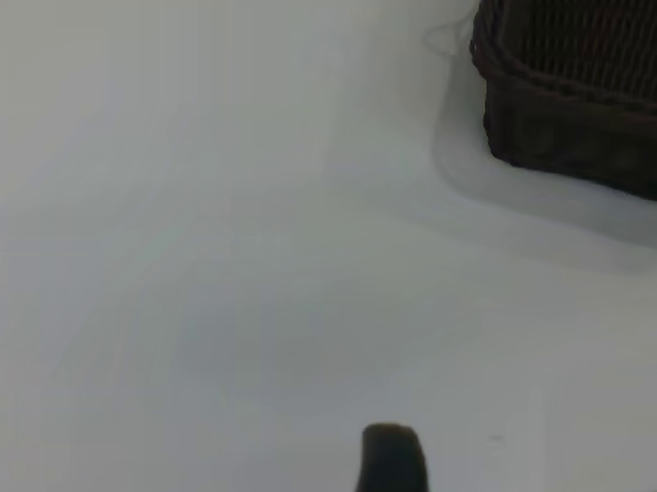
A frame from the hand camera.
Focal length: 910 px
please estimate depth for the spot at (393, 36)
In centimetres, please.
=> Roughly 63 cm.
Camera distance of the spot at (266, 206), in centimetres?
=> Close to 54 cm.
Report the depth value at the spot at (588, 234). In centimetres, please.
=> It's about 54 cm away.
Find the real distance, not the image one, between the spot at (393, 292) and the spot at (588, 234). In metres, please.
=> Around 0.12 m.
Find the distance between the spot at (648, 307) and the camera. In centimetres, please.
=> I'd estimate 51 cm.
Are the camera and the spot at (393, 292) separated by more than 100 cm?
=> no
